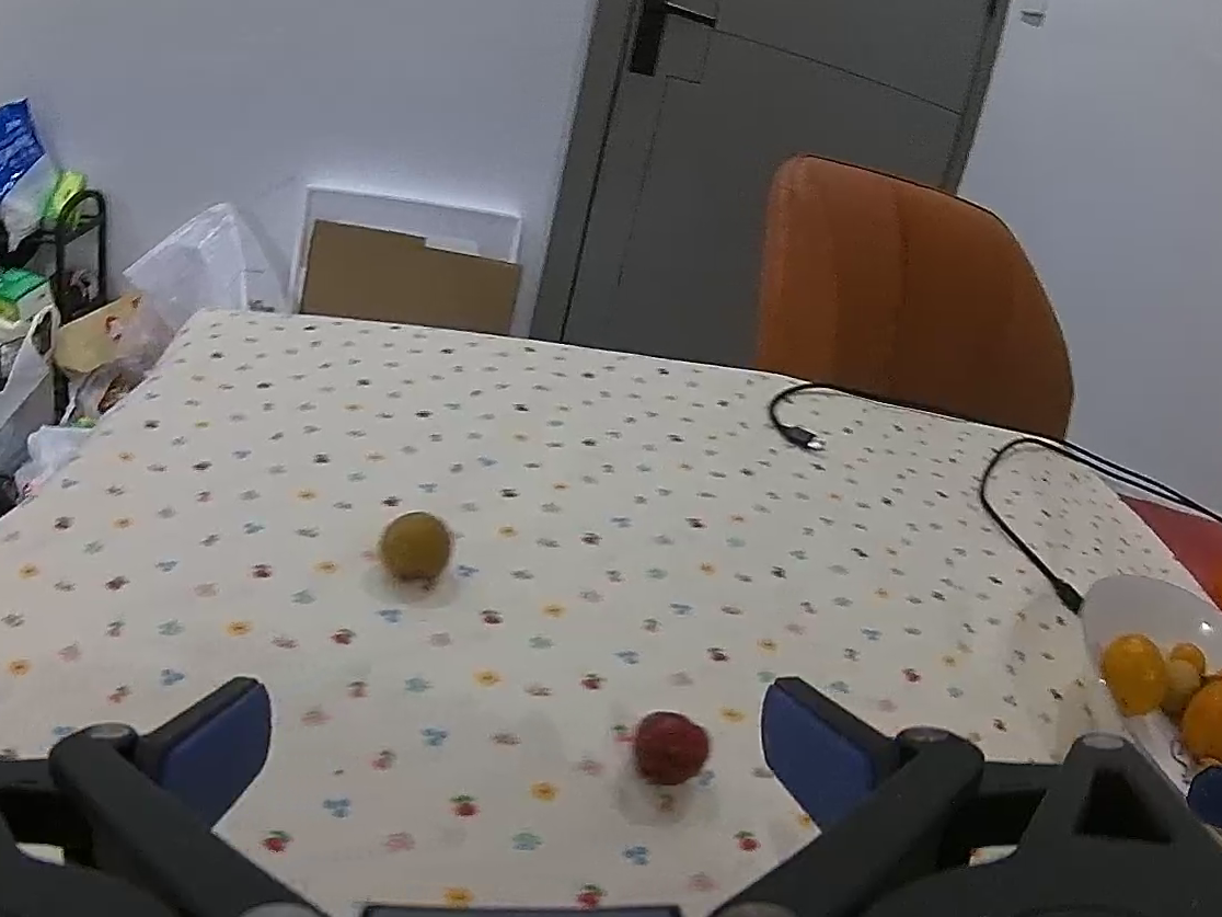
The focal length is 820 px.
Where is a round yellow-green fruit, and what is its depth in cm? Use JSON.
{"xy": [416, 546], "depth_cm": 30.9}
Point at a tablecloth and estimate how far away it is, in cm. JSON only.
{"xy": [638, 463], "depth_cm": 42.9}
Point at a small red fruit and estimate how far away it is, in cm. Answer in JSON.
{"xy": [671, 747], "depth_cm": 24.3}
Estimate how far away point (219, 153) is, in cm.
155.2
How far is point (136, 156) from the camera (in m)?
1.538
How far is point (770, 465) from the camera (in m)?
0.457
